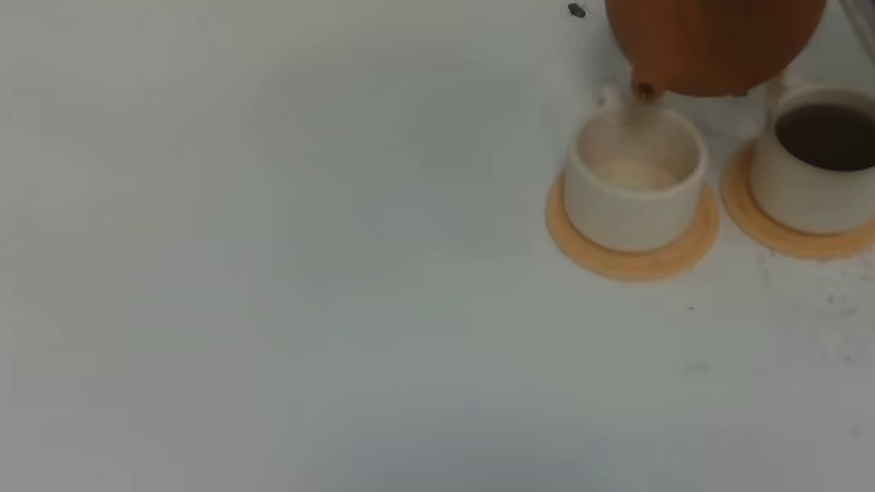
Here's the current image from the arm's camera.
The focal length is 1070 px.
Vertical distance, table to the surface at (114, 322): 0.0 centimetres.
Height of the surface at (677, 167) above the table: 2.2 centimetres.
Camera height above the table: 34.0 centimetres.
